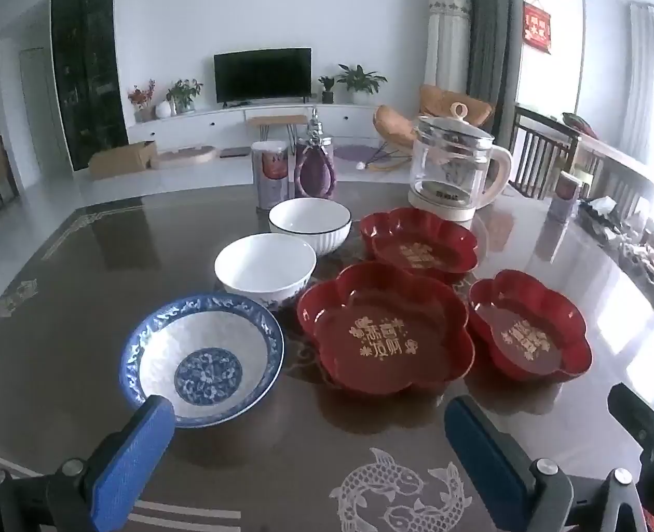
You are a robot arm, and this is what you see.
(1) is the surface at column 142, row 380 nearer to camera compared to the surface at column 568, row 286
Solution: yes
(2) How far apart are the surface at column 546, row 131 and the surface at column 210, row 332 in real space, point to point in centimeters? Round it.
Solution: about 258 cm
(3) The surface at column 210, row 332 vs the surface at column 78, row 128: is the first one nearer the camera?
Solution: yes
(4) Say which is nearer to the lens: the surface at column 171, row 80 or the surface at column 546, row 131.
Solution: the surface at column 546, row 131
